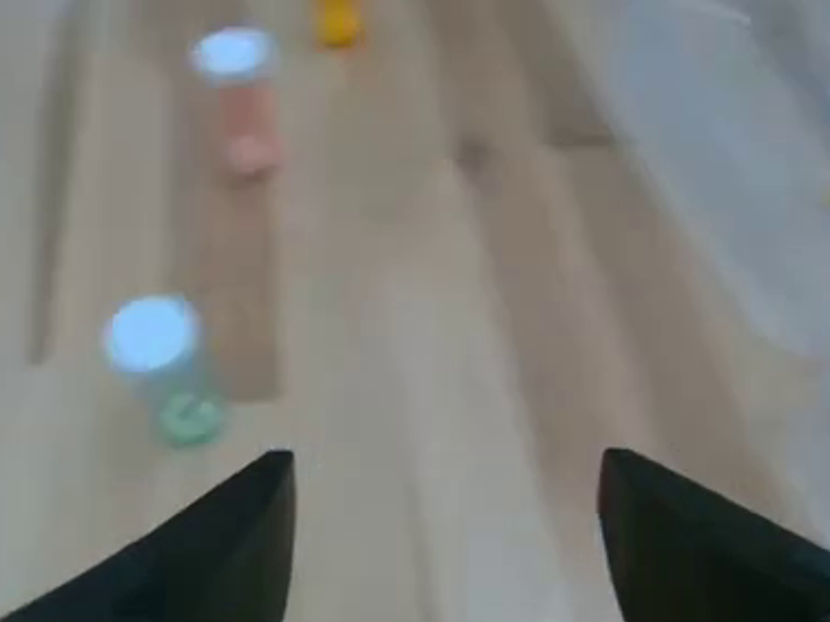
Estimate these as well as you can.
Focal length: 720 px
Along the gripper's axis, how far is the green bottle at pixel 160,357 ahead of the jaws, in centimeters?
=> About 10.3 centimeters.
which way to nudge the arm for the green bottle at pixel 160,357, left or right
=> Left.
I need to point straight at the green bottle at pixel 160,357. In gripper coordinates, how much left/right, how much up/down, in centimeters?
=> Left 7.1 centimeters; down 2.1 centimeters.
